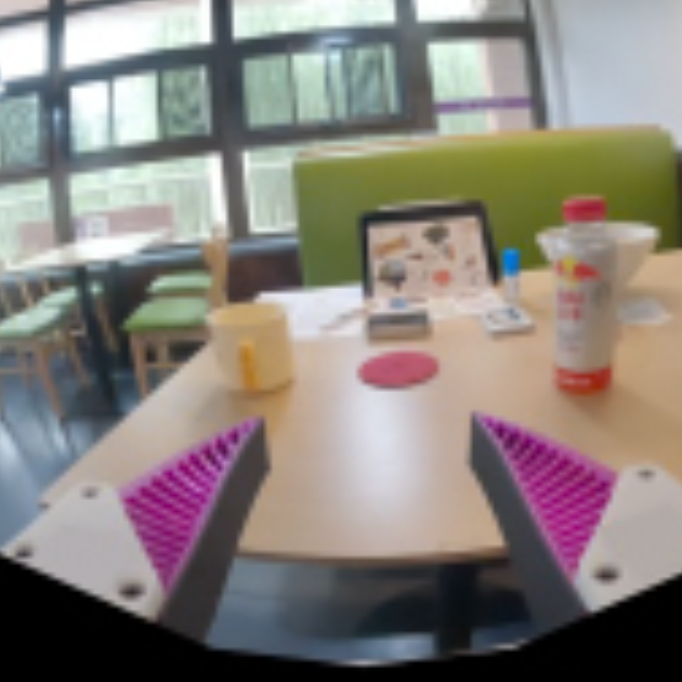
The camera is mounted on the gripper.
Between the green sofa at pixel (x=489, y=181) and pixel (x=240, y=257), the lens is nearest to the green sofa at pixel (x=489, y=181).
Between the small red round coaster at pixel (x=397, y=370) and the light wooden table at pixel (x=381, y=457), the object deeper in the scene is the small red round coaster.
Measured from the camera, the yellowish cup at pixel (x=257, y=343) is 0.47 m away.
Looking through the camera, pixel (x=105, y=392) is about 2.06 m away.
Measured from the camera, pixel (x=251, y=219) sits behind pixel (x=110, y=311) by 0.46 m.
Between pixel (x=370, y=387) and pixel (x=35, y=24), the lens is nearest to pixel (x=370, y=387).
